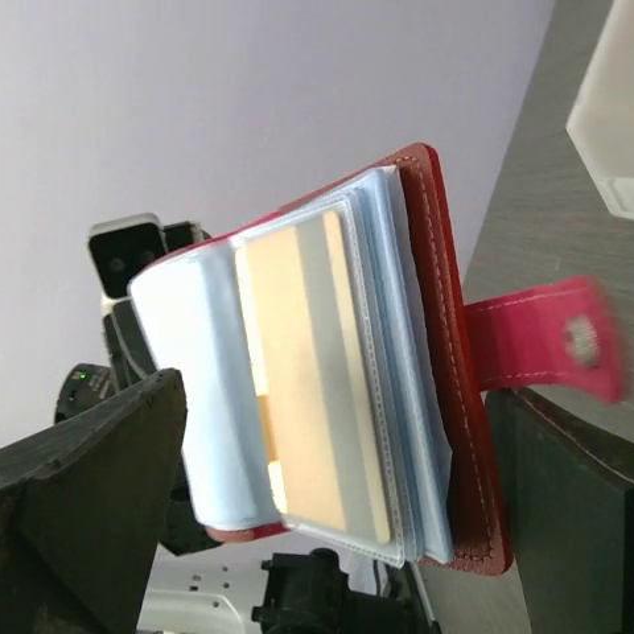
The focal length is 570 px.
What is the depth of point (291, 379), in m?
0.157
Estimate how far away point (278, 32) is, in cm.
72.3
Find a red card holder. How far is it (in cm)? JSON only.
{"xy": [531, 337], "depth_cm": 12.1}
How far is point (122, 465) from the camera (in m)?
0.103
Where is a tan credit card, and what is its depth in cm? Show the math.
Location: (295, 284)
Endpoints: (287, 228), (333, 528)
Span in the image = √((333 − 287)² + (528 − 228)²) = 304 px
True span ≈ 8.1 cm
Depth = focal length × true span / span in the image = 570 × 8.1 / 304 = 15.2 cm
